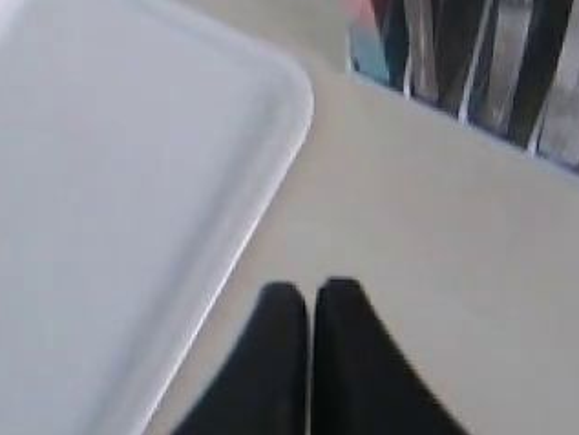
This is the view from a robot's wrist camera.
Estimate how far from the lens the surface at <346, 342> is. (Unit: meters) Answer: about 0.101 m
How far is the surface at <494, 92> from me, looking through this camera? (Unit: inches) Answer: about 13.6 in
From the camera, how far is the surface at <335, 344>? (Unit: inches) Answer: about 4.0 in
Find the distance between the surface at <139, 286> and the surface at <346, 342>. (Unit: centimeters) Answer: about 33.2 cm
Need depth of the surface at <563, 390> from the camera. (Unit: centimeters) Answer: about 37.6 cm
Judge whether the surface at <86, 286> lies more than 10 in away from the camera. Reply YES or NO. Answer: YES
